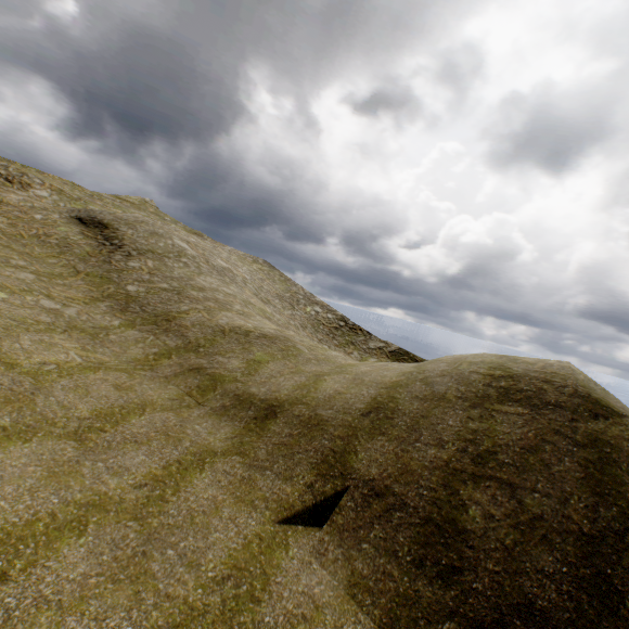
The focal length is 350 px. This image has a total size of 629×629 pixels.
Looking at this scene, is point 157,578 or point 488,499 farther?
point 488,499

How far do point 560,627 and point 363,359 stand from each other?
1179 inches

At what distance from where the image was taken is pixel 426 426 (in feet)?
36.7

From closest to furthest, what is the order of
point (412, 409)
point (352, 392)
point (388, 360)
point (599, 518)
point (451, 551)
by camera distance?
point (451, 551) → point (599, 518) → point (412, 409) → point (352, 392) → point (388, 360)

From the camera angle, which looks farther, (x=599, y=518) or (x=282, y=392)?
(x=282, y=392)

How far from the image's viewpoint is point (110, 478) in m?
8.31

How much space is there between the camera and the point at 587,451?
1009 centimetres

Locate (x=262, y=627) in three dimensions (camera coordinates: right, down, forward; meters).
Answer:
(-0.95, 5.68, 6.43)

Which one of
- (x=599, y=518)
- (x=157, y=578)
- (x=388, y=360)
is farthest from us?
(x=388, y=360)

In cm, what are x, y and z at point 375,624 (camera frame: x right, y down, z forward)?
(119, 610, 706)

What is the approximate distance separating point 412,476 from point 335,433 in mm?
2546

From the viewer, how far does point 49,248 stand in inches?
832

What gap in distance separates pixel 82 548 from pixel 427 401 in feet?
33.4

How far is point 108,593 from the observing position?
6121mm

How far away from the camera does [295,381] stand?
14437 millimetres

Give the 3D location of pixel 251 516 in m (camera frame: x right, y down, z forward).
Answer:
(-1.54, 4.88, 8.45)

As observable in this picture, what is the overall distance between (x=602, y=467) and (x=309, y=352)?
39.2 feet

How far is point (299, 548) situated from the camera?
8033 millimetres

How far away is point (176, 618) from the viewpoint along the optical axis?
614 cm

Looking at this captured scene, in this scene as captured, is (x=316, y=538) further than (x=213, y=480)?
No

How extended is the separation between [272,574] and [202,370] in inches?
340

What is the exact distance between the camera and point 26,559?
6029mm

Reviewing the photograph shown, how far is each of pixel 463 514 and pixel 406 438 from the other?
249cm
